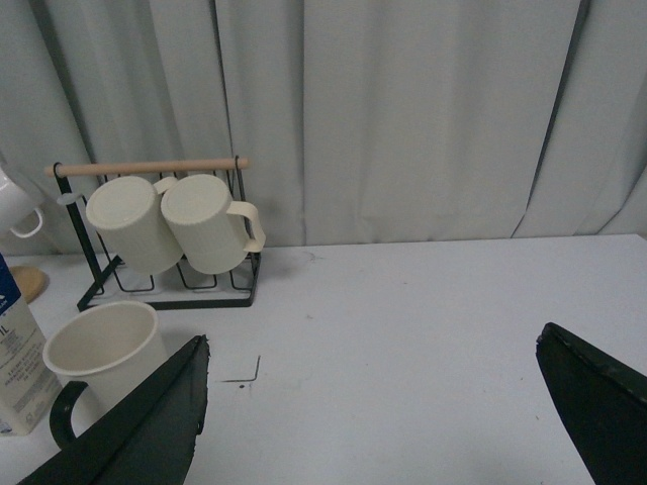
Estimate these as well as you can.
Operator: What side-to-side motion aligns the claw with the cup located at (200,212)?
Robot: Left by 14.1 centimetres
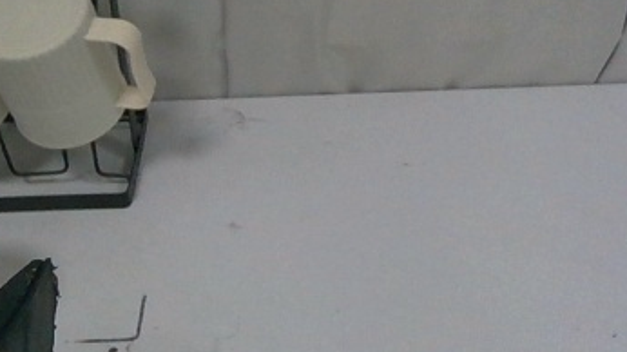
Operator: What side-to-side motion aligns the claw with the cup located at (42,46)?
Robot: Left by 14.0 centimetres
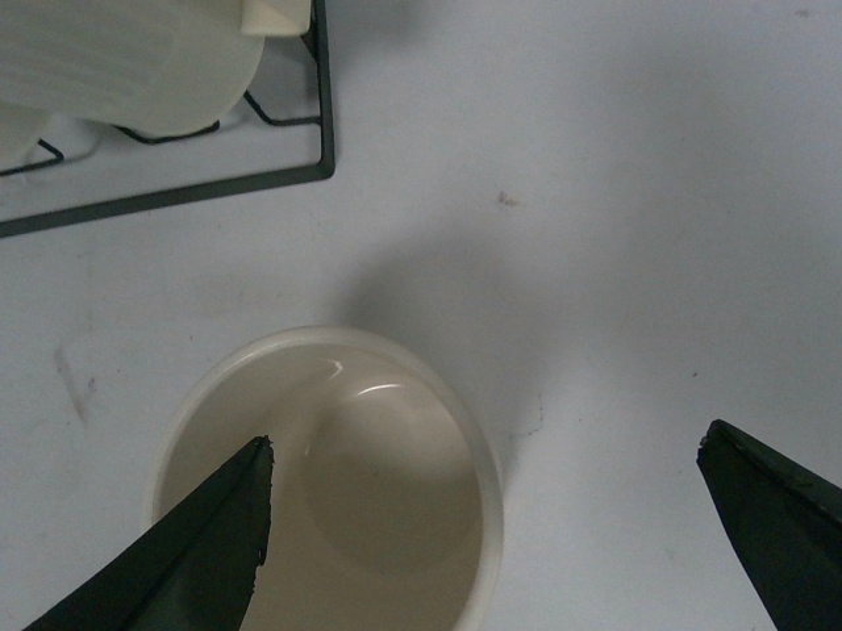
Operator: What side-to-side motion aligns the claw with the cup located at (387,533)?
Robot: Left by 2.2 centimetres
